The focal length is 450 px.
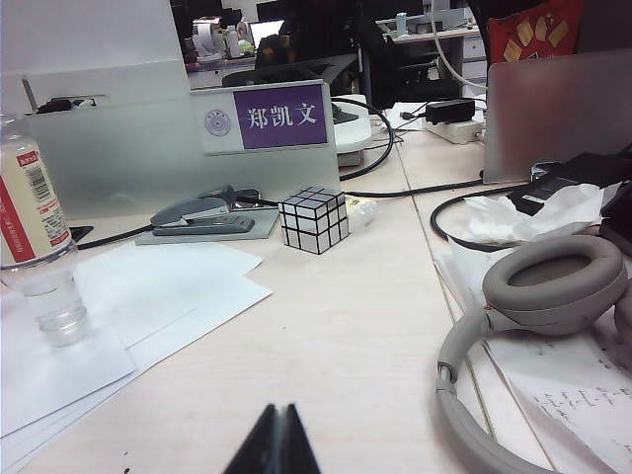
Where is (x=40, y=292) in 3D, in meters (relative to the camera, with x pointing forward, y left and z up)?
(0.383, 0.238, -0.049)

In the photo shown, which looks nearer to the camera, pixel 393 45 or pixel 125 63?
pixel 125 63

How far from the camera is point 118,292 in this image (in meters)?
0.488

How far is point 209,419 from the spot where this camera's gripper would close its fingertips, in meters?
0.248

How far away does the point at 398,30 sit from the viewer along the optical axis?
12.209ft

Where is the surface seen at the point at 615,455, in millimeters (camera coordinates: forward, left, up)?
(253, -166, -125)

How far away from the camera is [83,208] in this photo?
70.8 centimetres

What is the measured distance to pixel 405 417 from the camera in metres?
0.297

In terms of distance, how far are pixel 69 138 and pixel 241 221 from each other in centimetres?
29.3

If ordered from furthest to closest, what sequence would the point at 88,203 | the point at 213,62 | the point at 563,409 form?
the point at 213,62, the point at 88,203, the point at 563,409

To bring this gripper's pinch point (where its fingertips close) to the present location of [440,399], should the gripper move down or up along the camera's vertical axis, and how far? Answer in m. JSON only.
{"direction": "down", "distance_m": 0.065}

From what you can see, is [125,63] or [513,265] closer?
[513,265]

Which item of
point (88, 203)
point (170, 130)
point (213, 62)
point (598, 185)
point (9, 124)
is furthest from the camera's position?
point (213, 62)

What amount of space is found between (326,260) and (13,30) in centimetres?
70.9

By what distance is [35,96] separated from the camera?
2.654 ft

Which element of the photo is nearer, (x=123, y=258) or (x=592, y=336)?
(x=592, y=336)

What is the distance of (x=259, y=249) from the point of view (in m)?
0.542

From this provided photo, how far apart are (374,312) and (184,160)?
398mm

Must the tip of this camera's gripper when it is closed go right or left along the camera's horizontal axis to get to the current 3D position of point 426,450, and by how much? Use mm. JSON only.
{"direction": "right", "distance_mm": 72}

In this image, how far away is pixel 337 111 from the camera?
916mm

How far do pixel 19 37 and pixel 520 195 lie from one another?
33.29 inches

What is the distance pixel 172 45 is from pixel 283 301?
1.626 feet

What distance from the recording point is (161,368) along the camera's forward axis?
36.9 cm

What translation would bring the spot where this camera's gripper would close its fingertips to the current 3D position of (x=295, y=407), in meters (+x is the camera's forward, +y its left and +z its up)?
(0.220, 0.009, -0.083)

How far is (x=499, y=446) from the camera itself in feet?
0.816

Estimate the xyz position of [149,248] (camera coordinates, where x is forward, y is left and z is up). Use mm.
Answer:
(580, 222, -16)

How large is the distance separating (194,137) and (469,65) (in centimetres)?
349.1
